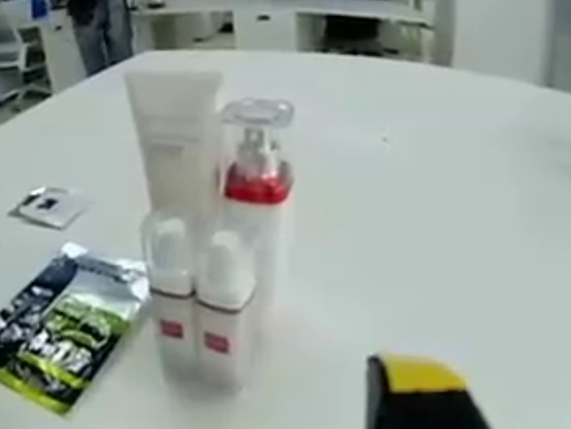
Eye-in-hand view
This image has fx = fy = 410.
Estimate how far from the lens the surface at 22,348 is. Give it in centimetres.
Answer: Around 25.0 centimetres.
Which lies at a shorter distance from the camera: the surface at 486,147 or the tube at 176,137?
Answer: The tube at 176,137 is closer to the camera.
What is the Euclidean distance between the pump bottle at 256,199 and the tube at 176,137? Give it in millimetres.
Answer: Best guess: 58 millimetres.
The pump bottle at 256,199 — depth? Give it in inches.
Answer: About 8.9 inches from the camera.
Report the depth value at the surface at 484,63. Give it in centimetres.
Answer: Somewhere near 238.0 centimetres.
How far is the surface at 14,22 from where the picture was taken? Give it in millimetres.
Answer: Roughly 2643 millimetres from the viewpoint.
